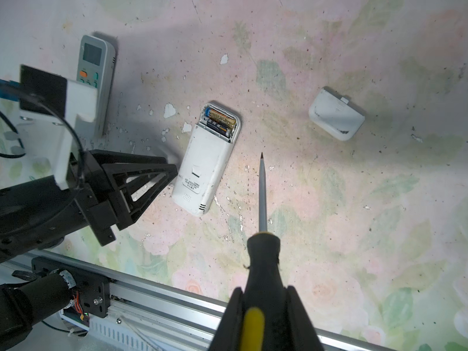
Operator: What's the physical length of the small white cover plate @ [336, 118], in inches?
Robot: 2.1
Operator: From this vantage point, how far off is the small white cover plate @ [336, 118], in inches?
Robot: 8.1
